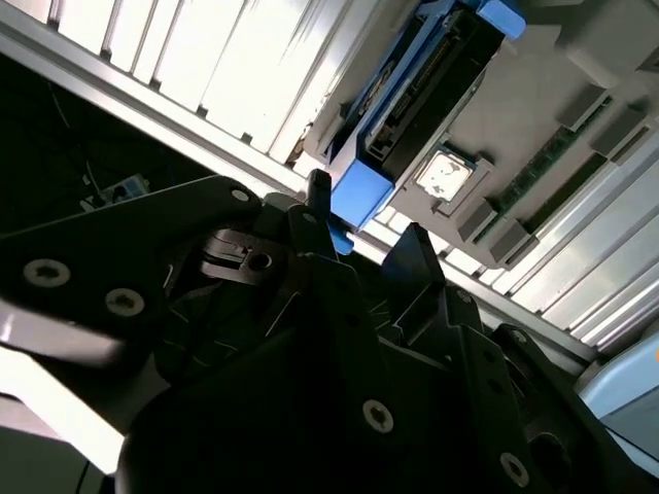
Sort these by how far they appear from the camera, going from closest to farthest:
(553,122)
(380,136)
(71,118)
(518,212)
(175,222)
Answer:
(175,222) → (380,136) → (553,122) → (518,212) → (71,118)

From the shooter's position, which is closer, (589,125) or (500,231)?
(589,125)

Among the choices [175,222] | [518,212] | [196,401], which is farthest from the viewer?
[518,212]

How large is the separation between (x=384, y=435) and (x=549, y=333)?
0.413 m

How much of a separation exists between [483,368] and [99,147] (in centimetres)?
137.0

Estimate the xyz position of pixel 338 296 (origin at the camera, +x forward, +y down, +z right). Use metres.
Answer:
(0.087, 0.011, 0.002)

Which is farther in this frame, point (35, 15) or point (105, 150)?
point (105, 150)

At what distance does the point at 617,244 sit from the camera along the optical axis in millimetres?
355

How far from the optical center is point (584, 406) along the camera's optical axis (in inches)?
4.00

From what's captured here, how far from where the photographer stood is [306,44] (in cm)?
29.2

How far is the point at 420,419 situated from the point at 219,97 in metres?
0.298

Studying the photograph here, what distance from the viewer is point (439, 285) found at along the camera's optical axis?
0.125 m

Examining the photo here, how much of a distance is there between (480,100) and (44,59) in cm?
32.7

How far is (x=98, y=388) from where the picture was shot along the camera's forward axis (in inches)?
2.51

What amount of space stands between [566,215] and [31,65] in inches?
17.59

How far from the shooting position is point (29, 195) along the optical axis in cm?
128.7

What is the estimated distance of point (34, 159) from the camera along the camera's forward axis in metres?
1.233

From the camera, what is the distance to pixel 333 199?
0.178 m

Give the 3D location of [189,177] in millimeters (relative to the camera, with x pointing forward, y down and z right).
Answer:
(1243, -207, -422)

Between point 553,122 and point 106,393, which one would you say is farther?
point 553,122

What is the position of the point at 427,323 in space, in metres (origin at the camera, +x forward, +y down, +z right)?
(0.121, 0.023, 0.030)

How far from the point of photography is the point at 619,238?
0.352 metres

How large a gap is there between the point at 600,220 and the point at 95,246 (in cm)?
38.8
